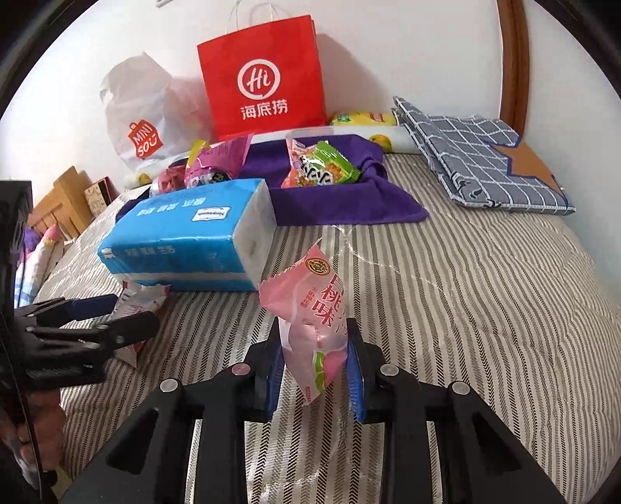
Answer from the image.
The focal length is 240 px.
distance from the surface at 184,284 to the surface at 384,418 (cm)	16.8
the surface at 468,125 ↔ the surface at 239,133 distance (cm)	46.1
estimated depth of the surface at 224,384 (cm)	7.0
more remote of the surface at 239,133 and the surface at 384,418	surface at 239,133
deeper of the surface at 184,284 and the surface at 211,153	surface at 211,153
